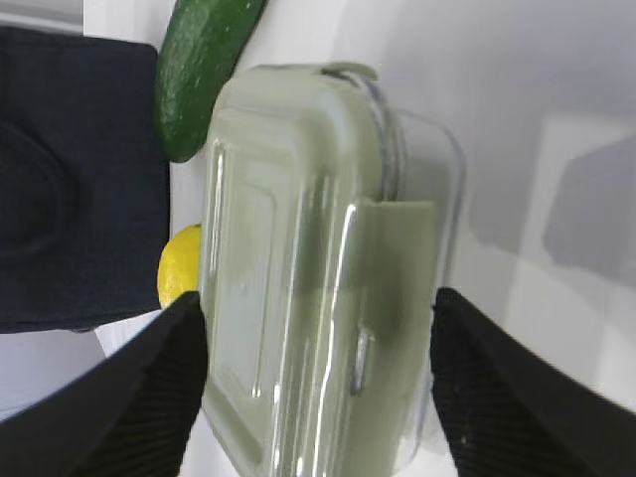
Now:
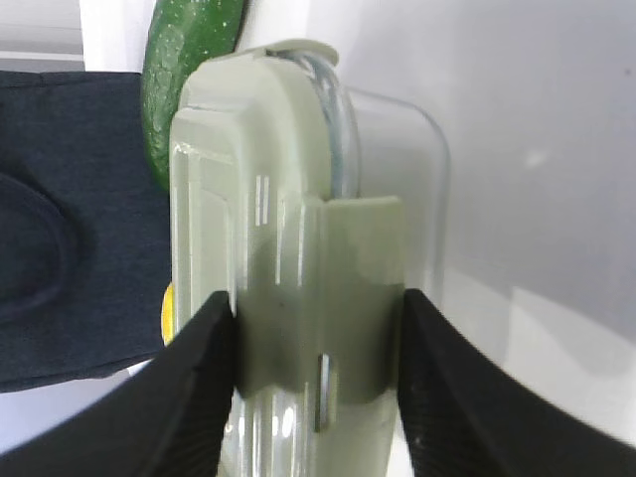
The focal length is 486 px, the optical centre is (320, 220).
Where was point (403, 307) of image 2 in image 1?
on the gripper
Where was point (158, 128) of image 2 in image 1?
[172, 95]
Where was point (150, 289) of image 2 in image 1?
[140, 251]
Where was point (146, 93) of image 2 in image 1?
[165, 61]
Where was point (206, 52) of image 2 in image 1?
[227, 29]
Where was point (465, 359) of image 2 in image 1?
on the gripper
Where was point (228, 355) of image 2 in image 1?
on the gripper
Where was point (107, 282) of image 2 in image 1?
[100, 240]
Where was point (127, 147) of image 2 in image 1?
[131, 113]
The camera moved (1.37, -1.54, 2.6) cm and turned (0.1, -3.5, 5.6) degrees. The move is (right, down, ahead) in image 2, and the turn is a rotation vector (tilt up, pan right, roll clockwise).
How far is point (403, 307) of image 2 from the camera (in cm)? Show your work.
In image 1: it moves with the camera, so can't triangulate
Depth ~ 10.7 cm
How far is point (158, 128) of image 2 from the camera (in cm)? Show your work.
In image 1: (172, 95)
Lens distortion: small
Without the rotation = (172, 95) rotated by (-0.1, 3.5, -5.6) degrees = (193, 111)
Parallax in x = 193 - 158 = 35 px
Pixels from centre = 193 - 320 = -127 px
Depth = (focal length * move right - pixels from centre * move ahead) / parallax = (486 * 1.37 - (-127) * 2.6) / 35 = (665.82 - (-330.2)) / 35 = 996.02 / 35 = 28.5 cm
